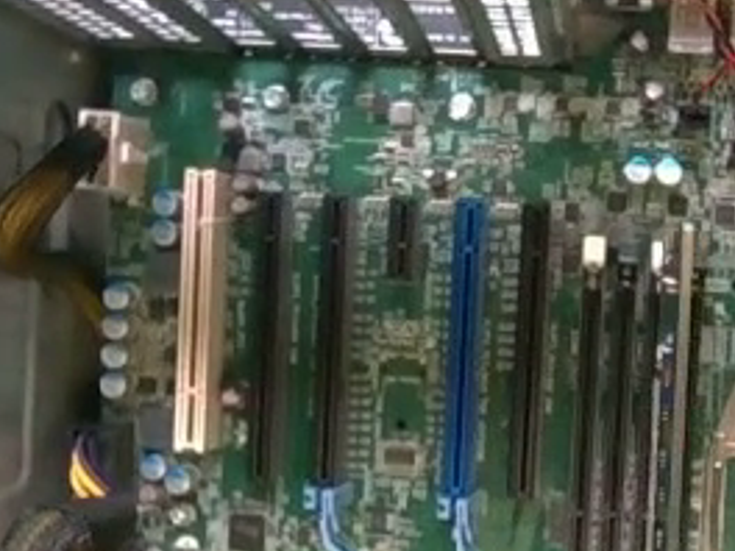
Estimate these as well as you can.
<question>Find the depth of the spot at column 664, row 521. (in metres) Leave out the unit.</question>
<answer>0.326</answer>
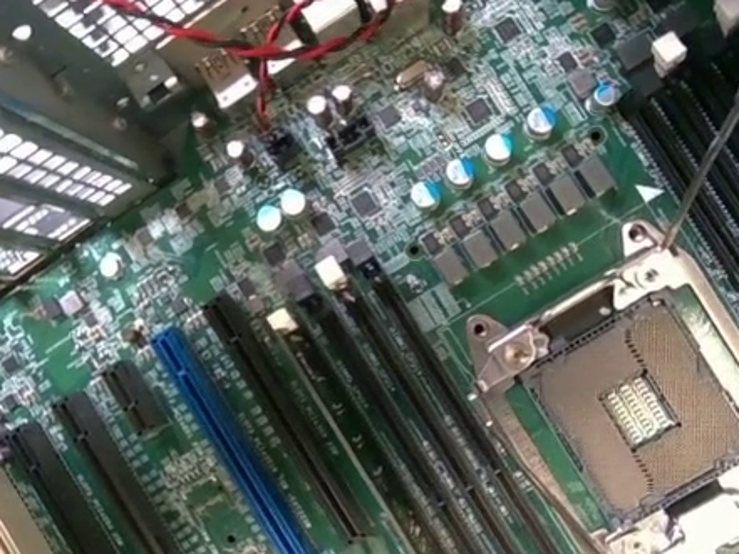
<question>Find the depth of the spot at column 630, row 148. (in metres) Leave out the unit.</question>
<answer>0.211</answer>
